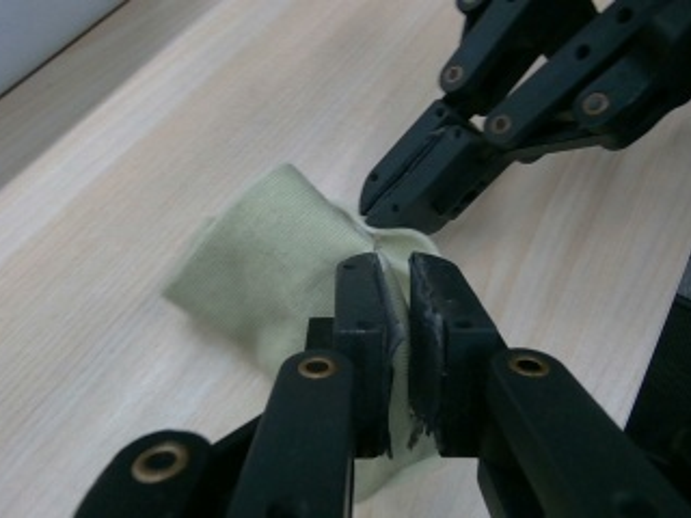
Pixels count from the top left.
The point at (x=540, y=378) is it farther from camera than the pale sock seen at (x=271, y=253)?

no

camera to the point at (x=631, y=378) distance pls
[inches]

The point at (x=631, y=378) sits about 5.8 in away.

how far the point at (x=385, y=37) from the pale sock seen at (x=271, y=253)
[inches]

I'd say 5.9 in.

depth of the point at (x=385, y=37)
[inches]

I'd estimate 8.0 in.

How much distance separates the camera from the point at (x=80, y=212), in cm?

The point at (x=80, y=212) sits about 16.2 cm away.

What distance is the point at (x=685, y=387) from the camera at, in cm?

Its depth is about 33.9 cm.

